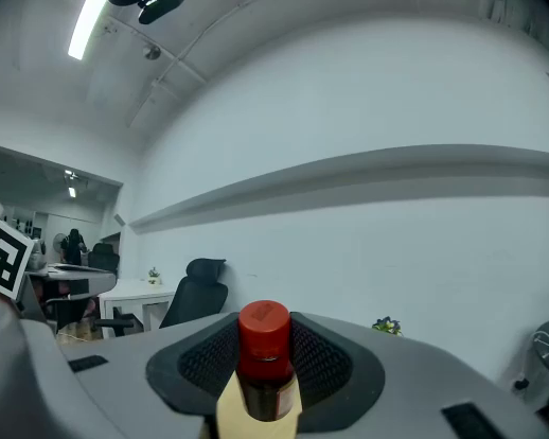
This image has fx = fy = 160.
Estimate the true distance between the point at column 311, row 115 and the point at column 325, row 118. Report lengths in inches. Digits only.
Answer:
3.2
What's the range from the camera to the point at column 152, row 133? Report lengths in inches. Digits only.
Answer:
91.4
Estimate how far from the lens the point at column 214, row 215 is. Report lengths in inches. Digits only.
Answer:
44.4
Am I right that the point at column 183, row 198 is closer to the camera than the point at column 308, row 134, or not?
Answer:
nope
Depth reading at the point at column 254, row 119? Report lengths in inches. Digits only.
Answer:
35.5
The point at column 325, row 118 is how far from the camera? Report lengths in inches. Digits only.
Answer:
26.2
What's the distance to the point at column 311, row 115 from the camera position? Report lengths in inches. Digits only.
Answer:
27.9
